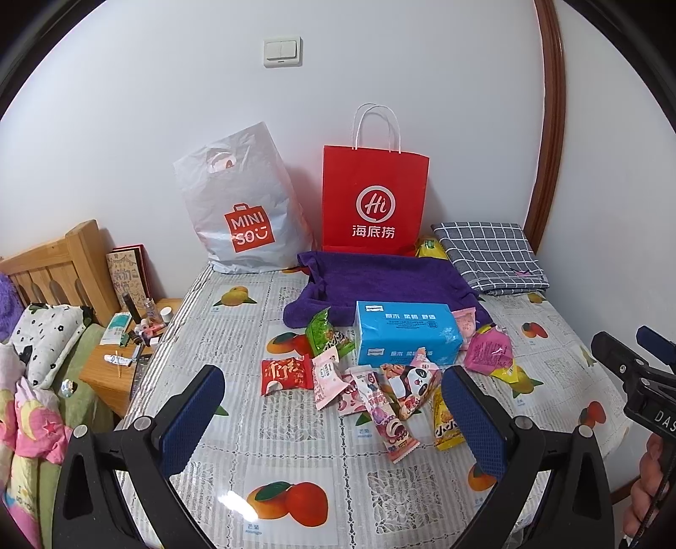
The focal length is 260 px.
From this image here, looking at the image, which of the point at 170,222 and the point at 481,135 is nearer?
the point at 481,135

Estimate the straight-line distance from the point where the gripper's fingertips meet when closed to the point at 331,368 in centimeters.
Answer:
20.1

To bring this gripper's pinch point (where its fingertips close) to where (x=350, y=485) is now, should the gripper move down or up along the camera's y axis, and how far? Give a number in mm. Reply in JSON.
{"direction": "down", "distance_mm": 170}

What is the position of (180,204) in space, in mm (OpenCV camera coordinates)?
(-427, -249, 605)

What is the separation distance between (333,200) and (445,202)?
13.58 inches

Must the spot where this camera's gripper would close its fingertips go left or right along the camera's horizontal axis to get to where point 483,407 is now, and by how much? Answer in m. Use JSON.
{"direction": "right", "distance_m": 0.053}

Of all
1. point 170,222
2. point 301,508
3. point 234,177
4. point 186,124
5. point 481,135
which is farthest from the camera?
point 170,222

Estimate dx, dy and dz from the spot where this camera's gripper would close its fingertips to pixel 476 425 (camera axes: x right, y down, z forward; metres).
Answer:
(0.051, 0.012, -0.057)

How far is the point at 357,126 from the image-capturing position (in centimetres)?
53.0

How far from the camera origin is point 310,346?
1.304 ft

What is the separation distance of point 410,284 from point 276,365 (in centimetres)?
35.0

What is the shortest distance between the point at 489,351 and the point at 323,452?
0.274 m

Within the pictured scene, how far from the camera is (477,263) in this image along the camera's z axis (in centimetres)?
57.8

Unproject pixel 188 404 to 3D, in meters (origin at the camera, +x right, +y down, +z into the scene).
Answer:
(-0.050, 0.039, 0.074)

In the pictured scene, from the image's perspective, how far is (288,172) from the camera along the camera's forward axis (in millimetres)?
586

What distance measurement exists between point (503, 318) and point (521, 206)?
462mm

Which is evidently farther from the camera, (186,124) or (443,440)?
(186,124)

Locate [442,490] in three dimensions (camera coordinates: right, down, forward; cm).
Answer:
(12.2, 22.0, 20.9)

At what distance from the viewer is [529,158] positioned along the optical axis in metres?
0.559

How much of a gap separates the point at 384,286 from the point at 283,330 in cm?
23.6

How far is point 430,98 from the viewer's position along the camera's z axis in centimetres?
48.3

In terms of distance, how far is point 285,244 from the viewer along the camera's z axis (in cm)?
54.0

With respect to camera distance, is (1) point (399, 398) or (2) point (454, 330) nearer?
(1) point (399, 398)

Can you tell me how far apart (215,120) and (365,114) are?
1.208ft

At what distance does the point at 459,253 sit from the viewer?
23.08 inches

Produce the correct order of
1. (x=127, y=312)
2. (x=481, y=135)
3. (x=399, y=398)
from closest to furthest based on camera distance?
(x=399, y=398), (x=481, y=135), (x=127, y=312)

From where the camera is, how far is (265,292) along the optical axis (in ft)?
1.681
